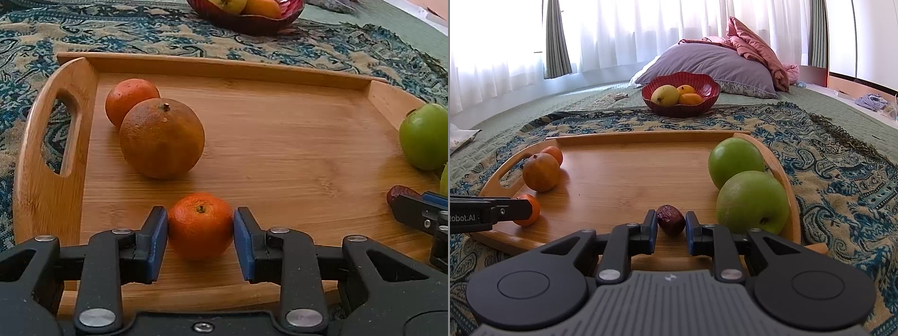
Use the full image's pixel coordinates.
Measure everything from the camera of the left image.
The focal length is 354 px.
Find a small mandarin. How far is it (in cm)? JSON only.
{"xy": [199, 224], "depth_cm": 15.8}
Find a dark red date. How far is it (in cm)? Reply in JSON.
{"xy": [396, 194], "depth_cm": 21.7}
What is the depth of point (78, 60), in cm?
29.5
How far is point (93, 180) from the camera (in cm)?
20.8
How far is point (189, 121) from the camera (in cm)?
20.4
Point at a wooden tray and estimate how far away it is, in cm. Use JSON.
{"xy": [299, 125], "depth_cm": 29.6}
